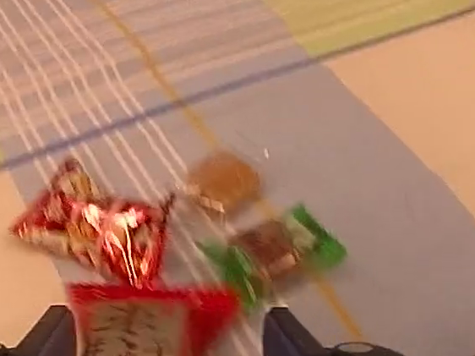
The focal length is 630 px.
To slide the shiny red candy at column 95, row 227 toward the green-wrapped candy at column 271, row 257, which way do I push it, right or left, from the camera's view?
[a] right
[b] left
[a] right
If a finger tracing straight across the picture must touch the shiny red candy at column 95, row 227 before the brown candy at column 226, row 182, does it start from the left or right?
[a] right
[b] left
[b] left
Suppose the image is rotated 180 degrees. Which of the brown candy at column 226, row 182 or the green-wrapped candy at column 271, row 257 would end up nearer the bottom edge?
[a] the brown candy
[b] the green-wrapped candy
[a] the brown candy
